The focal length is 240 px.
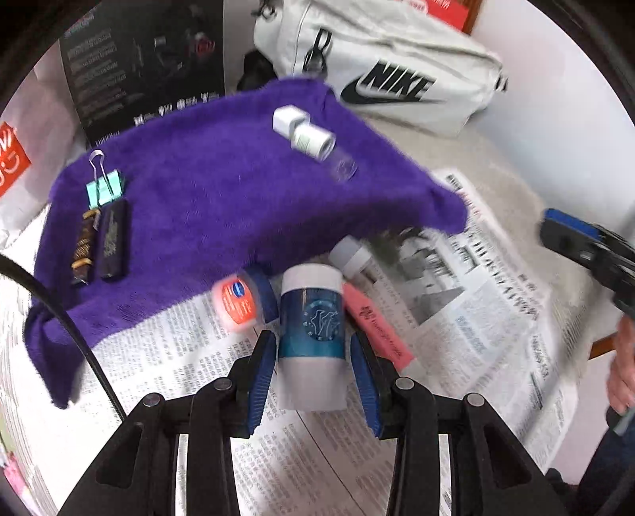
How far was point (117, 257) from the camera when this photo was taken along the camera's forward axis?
0.138 m

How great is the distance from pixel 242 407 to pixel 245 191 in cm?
16.7

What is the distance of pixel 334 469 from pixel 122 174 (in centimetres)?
31.9

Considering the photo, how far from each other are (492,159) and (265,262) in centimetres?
43.2

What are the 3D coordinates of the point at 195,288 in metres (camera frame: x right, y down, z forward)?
(-0.070, 0.007, 0.133)

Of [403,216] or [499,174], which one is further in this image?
[499,174]

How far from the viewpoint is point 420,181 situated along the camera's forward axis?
0.169 meters

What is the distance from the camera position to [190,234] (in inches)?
6.44

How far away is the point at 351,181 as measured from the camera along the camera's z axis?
0.206m

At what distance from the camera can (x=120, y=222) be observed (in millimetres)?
150

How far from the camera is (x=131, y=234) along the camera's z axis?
157 millimetres

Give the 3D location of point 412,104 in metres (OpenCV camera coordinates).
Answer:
(0.132, -0.229, 0.248)

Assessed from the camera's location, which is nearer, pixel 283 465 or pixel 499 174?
pixel 283 465

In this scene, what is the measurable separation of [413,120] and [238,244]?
0.312 metres

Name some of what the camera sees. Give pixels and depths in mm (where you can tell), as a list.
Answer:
- green binder clip (104,189)
- clear cap (342,168)
- black stick (114,242): 140 mm
- pink marker (377,330): 142 mm
- white roll (314,140): 193 mm
- brown battery (84,246)

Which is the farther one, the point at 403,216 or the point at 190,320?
the point at 403,216

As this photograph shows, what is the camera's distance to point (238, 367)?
89 millimetres

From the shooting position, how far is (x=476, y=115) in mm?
418
